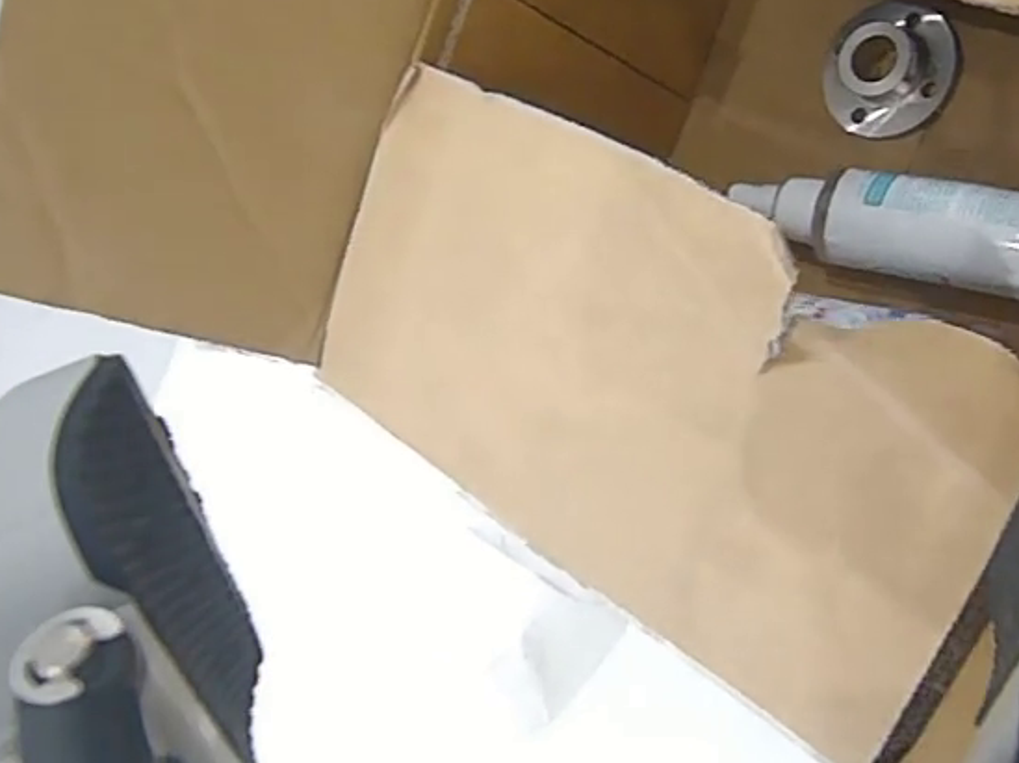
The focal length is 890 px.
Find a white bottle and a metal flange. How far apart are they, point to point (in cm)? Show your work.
White bottle: pixel (938, 229), depth ≈ 32.2 cm
Metal flange: pixel (899, 71), depth ≈ 34.1 cm
Offset across the image ≈ 6.5 cm
Depth offset = 34.1 − 32.2 = 1.9 cm
Straight-line distance = √(offset across the image² + depth offset²) = √(6.5² + 1.9²) = 6.8 cm
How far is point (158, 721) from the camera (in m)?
0.080
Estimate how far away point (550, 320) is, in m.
0.260
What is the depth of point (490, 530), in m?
0.488
